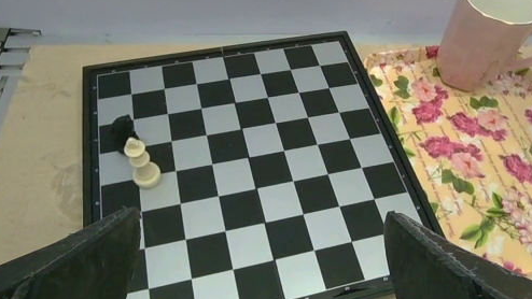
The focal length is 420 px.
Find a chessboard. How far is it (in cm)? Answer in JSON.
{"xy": [246, 181], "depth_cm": 40.4}
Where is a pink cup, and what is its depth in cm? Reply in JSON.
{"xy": [483, 41], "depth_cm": 43.5}
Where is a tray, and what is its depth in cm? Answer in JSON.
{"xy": [493, 172], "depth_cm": 44.5}
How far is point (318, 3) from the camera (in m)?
0.54
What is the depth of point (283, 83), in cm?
47.3
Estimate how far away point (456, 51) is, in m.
0.47
